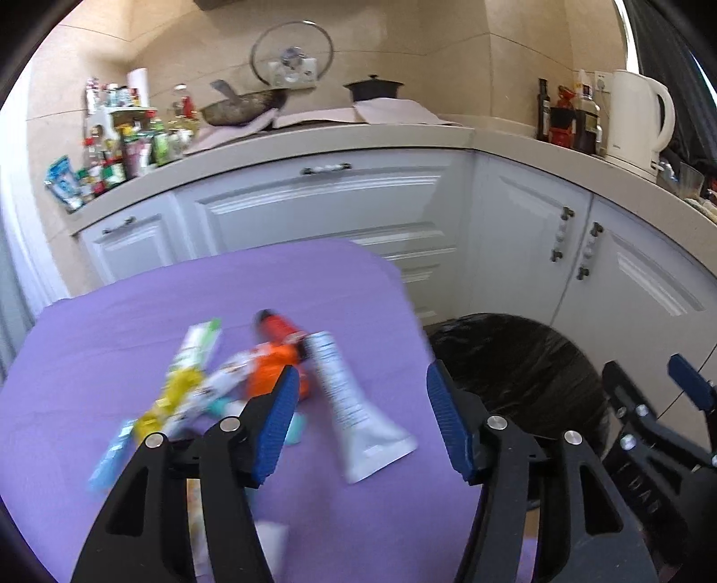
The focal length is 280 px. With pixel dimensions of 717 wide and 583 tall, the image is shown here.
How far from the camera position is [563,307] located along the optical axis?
476 millimetres

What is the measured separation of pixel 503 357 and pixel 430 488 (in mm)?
291

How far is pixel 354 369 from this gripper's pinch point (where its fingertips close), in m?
0.094

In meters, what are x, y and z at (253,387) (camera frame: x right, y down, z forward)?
(-0.079, 0.062, 0.182)

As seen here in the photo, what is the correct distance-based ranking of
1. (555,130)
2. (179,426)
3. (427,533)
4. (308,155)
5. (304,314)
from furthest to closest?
(555,130) → (308,155) → (304,314) → (179,426) → (427,533)

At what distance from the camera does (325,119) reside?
57.2 cm

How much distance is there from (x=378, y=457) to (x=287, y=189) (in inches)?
24.53

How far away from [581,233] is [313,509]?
22.53 inches

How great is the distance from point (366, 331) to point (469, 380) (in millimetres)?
239

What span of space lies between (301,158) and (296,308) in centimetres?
45.0

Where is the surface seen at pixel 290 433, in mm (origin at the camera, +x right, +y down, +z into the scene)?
(-50, 92, 171)

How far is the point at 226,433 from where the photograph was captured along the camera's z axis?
0.069 meters

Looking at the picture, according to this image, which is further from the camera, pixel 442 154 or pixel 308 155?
pixel 442 154

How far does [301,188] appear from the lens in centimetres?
62.0

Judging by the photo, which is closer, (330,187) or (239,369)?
(239,369)

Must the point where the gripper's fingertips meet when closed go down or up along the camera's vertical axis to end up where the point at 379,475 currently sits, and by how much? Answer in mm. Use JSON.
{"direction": "down", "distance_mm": 75}

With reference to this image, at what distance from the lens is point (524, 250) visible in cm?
56.8

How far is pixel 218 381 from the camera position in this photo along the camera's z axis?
0.182 meters

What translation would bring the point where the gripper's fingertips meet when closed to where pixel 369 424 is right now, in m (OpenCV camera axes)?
(0.005, 0.041, 0.027)

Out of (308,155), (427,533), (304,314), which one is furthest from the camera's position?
(308,155)

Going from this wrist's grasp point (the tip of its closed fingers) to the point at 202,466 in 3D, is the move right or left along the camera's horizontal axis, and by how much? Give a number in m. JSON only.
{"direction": "left", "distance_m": 0.042}

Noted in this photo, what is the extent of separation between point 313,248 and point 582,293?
0.514 meters

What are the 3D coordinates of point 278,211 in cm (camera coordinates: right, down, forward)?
(-20.9, -22.5, 63.7)

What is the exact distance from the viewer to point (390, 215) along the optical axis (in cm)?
72.0

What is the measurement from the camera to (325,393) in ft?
0.664

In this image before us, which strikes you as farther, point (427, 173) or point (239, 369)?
point (427, 173)

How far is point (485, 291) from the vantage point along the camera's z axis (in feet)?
2.540
